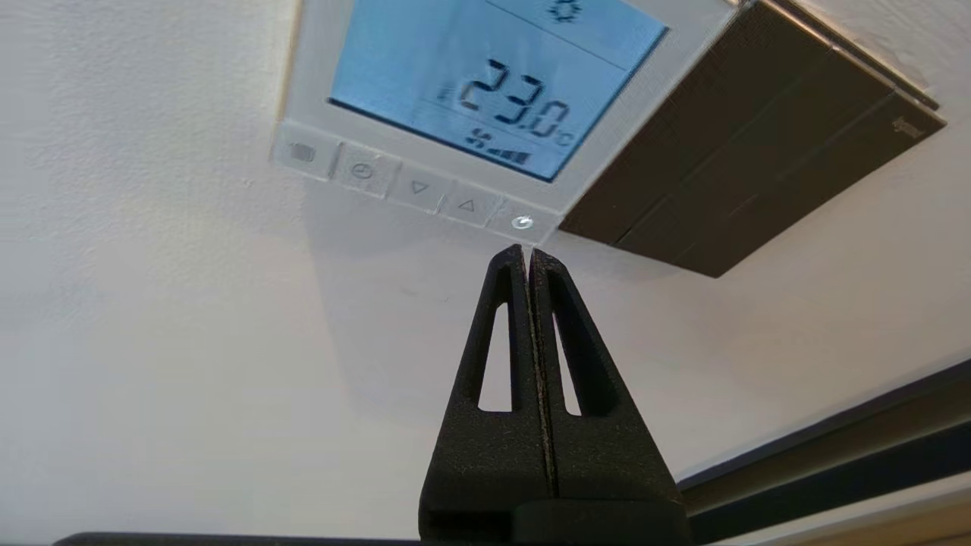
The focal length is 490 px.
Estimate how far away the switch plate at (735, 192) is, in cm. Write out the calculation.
Actual span: about 8.2 cm
Edge pixels: (674, 264), (850, 59)
Span in pixels = sqrt((850 - 674)^2 + (264 - 59)^2) = 270 px
Distance = focal length * actual span / span in pixels = 490 * 8.2 / 270 = 14.9 cm
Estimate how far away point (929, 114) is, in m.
0.14
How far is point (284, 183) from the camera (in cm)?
16.0
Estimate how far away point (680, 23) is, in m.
0.11
